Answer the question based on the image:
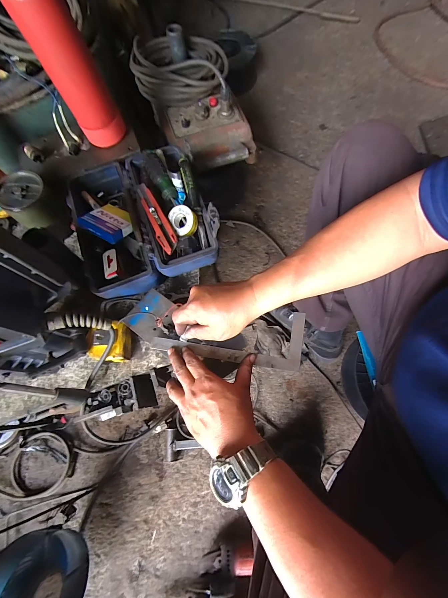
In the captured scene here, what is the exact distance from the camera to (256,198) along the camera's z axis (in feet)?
3.136

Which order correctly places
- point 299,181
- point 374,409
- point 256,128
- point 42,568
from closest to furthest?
1. point 374,409
2. point 42,568
3. point 299,181
4. point 256,128

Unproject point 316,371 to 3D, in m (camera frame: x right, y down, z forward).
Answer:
(0.278, 0.218, 0.715)

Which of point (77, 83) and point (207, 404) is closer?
point (207, 404)

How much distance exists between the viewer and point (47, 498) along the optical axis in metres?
0.663

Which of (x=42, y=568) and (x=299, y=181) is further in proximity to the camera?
(x=299, y=181)

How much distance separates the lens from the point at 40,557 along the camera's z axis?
51.1 cm

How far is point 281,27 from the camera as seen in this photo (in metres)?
1.275

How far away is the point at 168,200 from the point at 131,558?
849mm

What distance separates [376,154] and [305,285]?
0.216 meters

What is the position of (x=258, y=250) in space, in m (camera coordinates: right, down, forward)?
(0.124, -0.159, 0.883)

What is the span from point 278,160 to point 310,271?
2.765 feet

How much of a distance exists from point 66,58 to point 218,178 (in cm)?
48.6

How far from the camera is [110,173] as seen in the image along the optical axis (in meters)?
0.570

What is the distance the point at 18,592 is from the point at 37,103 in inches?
37.45

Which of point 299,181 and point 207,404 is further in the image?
point 299,181

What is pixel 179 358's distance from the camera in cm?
38.3

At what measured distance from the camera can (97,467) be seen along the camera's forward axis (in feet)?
2.245

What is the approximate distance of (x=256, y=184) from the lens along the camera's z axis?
974 mm

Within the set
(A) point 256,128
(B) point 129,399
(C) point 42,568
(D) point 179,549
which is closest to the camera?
(B) point 129,399

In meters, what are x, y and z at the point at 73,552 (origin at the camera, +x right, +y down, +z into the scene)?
(-0.340, 0.580, 0.555)

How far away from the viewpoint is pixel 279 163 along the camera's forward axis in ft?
3.269

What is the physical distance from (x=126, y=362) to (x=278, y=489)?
0.341 m
